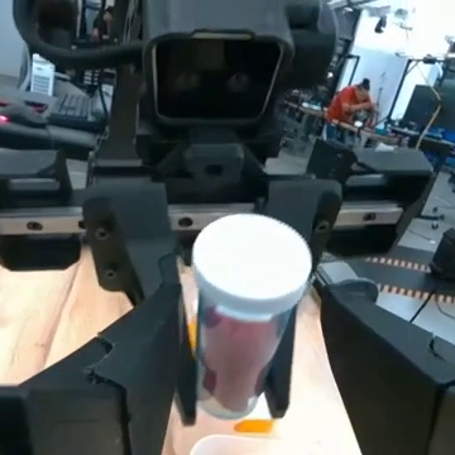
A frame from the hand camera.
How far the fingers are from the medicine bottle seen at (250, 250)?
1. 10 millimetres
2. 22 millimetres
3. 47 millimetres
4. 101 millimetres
2. 22 millimetres
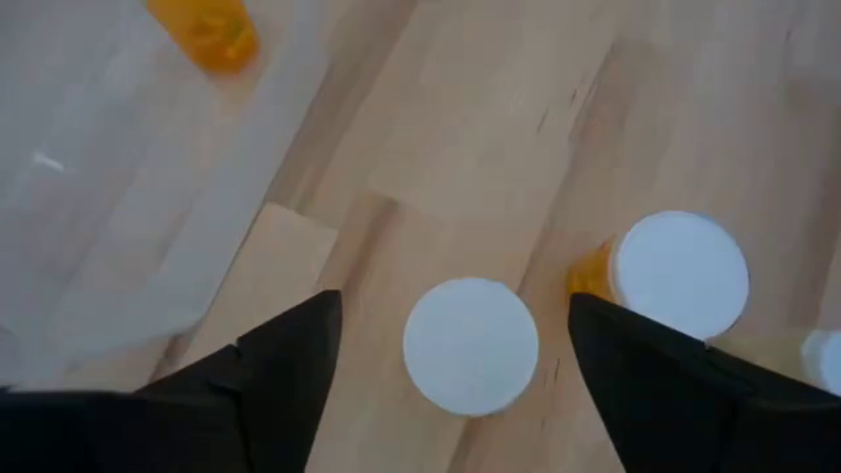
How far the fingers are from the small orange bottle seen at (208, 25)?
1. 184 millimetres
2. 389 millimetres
1. 184 millimetres
